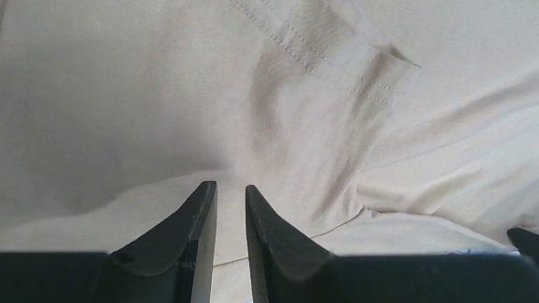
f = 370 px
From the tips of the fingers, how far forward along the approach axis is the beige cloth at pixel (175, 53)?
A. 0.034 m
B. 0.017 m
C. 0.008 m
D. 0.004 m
A. 0.034 m
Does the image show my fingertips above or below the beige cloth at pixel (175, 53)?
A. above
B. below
B. below
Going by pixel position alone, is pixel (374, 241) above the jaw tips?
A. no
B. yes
A. no
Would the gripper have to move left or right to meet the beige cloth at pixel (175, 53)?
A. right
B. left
B. left
